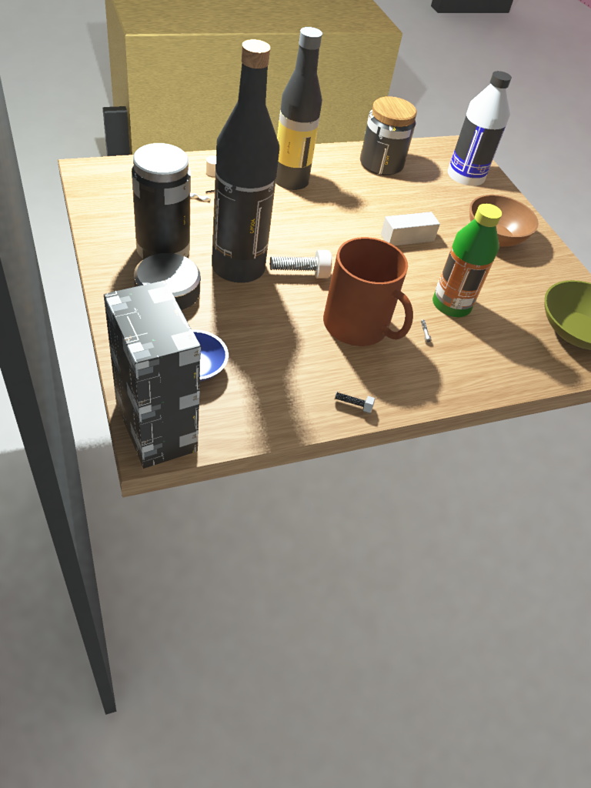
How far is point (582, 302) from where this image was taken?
98.5 centimetres

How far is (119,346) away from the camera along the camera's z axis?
2.141 ft

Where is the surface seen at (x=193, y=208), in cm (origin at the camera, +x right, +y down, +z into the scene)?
(-15.4, -28.1, 103.4)

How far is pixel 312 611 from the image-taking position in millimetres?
1431

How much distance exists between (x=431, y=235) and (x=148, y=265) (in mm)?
433

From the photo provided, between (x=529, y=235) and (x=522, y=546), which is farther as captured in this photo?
(x=522, y=546)

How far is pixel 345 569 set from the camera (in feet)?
4.93

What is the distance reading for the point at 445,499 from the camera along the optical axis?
5.417ft

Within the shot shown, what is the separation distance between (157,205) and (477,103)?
56.0 centimetres

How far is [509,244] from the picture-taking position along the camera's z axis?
1.04 metres

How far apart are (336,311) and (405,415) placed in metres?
0.16

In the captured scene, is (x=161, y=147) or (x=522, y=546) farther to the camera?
(x=522, y=546)

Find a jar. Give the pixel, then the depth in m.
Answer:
(161, 200), 0.856 m

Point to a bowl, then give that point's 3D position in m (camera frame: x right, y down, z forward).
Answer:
[510,218], at (0.344, -0.280, 1.096)

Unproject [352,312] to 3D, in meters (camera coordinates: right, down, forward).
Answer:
(0.071, -0.102, 0.849)

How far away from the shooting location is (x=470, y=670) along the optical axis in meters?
1.39

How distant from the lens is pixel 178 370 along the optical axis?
0.64 m

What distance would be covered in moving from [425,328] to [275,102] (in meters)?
1.56

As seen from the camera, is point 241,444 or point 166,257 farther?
point 166,257
